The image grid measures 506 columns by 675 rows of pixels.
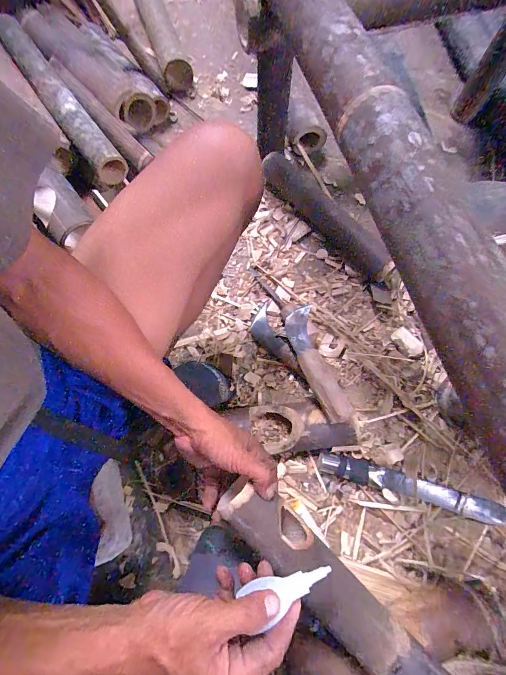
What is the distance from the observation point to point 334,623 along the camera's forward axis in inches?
14.23

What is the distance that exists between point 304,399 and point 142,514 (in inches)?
13.00

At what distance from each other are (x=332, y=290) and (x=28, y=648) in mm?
622

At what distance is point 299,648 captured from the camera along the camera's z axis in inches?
15.52

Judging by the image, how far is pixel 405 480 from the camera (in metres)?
0.537

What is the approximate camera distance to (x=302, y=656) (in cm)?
39.6

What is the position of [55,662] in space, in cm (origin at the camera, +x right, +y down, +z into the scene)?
(-14.5, 23.7, 23.6)

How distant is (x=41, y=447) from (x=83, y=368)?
0.303 ft

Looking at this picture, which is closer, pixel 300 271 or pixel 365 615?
pixel 365 615

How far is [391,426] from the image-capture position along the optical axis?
0.569 m

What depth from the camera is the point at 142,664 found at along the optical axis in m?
0.241

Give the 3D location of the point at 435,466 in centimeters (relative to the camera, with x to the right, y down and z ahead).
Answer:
(31.0, 21.8, 54.9)

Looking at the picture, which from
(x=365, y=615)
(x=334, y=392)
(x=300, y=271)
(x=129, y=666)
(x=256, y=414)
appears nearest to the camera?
(x=129, y=666)

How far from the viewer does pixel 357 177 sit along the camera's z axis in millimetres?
632

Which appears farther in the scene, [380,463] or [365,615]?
[380,463]

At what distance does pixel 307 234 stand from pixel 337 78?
13.75 inches

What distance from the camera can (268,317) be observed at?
63.8cm

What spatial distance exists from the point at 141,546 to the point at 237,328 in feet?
1.308

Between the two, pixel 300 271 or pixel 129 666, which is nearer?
pixel 129 666

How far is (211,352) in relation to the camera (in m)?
0.619

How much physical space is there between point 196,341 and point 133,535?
337mm

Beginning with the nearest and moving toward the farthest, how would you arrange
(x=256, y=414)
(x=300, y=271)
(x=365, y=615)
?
1. (x=365, y=615)
2. (x=256, y=414)
3. (x=300, y=271)

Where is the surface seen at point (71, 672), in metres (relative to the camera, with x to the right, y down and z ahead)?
(-0.133, 0.245, 0.236)
